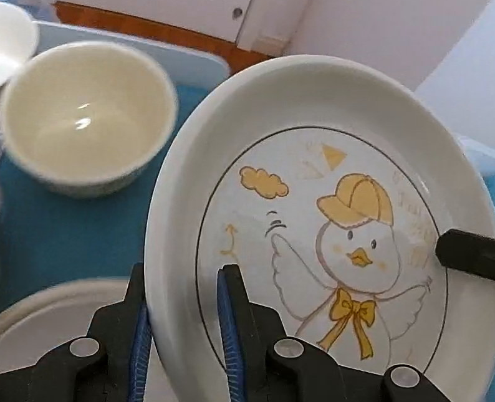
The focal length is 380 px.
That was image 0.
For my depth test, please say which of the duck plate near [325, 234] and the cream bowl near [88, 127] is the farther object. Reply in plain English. That's the cream bowl.
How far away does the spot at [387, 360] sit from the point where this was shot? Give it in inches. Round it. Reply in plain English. 6 inches, roughly.
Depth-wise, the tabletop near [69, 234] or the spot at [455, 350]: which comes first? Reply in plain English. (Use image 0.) I'd say the spot at [455, 350].
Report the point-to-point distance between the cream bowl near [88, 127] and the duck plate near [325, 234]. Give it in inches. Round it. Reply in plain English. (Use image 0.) Best guess: 8 inches.
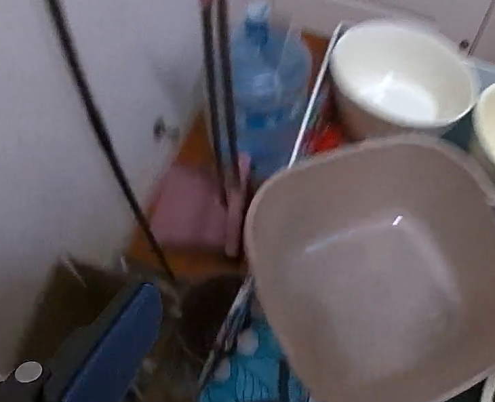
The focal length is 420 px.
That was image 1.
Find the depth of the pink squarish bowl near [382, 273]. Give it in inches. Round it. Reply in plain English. The depth is 11 inches.
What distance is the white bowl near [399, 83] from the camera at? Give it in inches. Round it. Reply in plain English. The depth is 13 inches.
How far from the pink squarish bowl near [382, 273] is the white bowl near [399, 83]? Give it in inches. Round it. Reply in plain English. approx 7 inches
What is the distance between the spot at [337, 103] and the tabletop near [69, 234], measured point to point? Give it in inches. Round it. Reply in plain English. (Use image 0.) ~8 inches
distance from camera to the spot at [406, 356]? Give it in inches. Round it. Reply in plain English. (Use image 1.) Estimated at 9 inches.
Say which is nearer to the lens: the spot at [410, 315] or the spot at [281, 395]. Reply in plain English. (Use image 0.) The spot at [281, 395].
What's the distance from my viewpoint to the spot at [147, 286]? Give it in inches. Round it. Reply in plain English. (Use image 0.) The depth is 4 inches.
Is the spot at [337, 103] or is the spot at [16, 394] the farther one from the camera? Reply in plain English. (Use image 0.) It would be the spot at [337, 103].
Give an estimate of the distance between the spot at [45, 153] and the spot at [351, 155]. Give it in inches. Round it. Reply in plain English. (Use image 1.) About 24 inches apart.
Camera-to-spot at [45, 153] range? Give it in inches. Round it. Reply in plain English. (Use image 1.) The depth is 26 inches.
